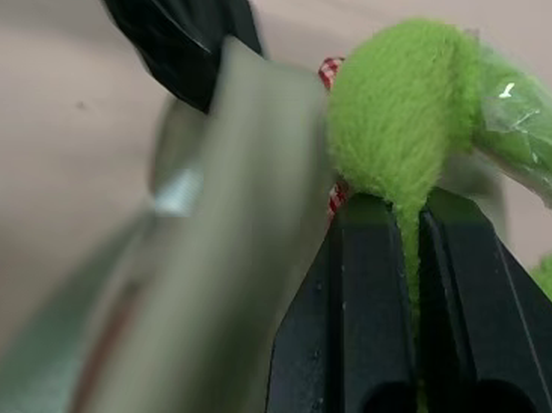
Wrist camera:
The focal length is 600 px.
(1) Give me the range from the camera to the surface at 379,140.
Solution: about 89 mm
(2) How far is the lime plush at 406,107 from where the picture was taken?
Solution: about 91 mm
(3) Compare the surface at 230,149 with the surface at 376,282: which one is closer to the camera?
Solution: the surface at 376,282
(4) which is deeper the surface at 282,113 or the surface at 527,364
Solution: the surface at 282,113
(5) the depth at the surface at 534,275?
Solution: about 91 mm
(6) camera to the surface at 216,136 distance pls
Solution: about 107 mm
